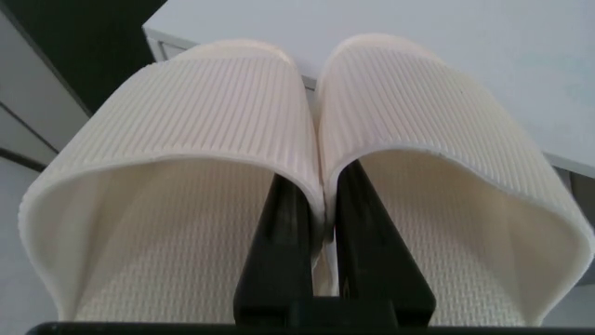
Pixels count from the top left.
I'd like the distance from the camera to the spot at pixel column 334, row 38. Close to 31.7 cm.
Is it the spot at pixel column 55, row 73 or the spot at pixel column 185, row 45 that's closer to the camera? Going with the spot at pixel column 185, row 45.
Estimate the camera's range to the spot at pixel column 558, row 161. About 25.3 cm.
